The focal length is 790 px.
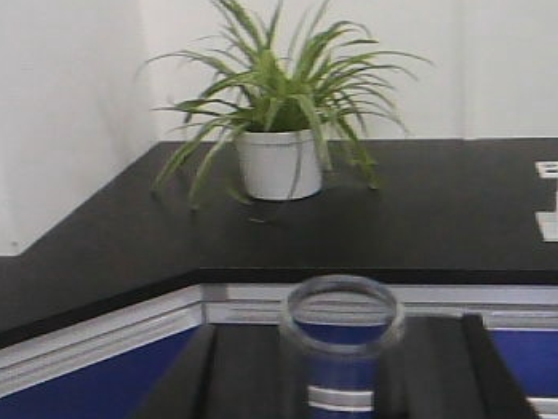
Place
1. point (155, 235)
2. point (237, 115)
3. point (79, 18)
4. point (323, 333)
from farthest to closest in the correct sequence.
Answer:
point (79, 18)
point (237, 115)
point (155, 235)
point (323, 333)

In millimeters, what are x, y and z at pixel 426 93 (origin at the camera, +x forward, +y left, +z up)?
(1721, -324, 256)

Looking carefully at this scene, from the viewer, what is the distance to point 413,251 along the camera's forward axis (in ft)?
3.737

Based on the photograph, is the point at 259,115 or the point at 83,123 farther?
the point at 83,123

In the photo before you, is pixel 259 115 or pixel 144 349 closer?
pixel 144 349

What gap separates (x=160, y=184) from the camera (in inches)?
59.86

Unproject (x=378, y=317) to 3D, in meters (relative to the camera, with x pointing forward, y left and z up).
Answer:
(0.110, -0.014, -0.015)

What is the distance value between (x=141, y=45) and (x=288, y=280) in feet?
2.799

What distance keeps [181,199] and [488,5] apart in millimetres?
769

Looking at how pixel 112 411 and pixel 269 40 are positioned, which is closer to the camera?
pixel 112 411

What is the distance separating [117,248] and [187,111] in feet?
1.017

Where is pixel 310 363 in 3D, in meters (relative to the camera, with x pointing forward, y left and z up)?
(0.102, -0.004, -0.020)

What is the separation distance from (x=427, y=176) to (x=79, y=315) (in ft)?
2.353

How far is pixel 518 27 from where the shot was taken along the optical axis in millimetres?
1641

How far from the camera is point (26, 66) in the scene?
1.249 metres

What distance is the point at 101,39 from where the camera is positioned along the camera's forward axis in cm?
154.1

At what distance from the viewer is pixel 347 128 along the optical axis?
4.766 feet

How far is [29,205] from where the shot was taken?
1.251m

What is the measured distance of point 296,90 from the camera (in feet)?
4.345

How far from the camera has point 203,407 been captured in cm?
9.1

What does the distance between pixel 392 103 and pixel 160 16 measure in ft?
1.801

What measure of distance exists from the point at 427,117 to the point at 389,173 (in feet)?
0.959

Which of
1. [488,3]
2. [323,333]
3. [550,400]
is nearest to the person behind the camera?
[323,333]
